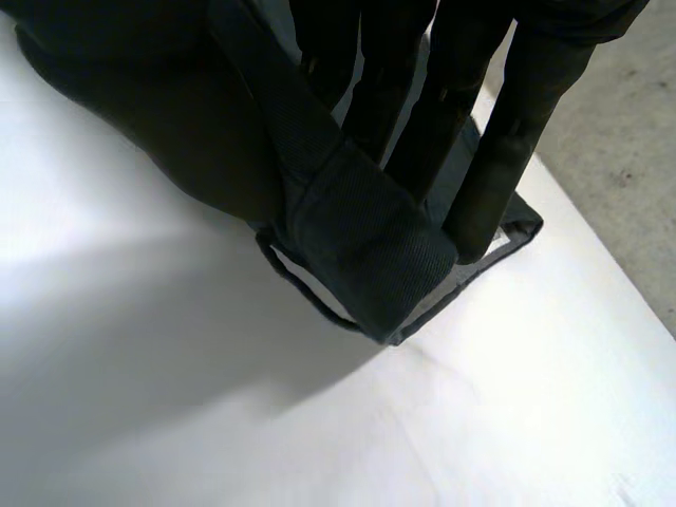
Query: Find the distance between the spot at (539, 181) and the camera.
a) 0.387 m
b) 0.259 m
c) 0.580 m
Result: c
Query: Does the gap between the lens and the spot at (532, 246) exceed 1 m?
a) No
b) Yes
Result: a
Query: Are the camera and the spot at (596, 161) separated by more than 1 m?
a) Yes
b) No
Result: b
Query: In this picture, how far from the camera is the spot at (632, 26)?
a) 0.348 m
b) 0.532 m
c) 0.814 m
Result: b
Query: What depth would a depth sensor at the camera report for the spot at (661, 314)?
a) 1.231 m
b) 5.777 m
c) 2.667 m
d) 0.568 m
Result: d
